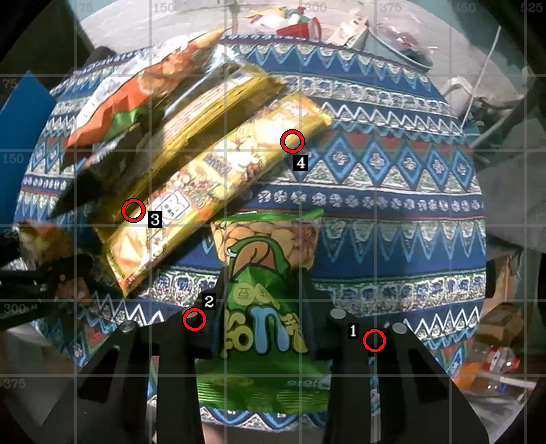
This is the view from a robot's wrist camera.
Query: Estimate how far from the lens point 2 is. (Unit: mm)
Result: The scene depth at point 2 is 72 millimetres.
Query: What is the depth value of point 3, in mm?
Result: The distance between the lens and point 3 is 145 millimetres.
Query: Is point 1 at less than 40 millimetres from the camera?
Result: No
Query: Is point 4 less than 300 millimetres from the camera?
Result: Yes
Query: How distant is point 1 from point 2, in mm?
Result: Going straight from point 2 to point 1 covers 70 millimetres.
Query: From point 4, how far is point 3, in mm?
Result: The straight-line distance between point 4 and point 3 is 137 millimetres.
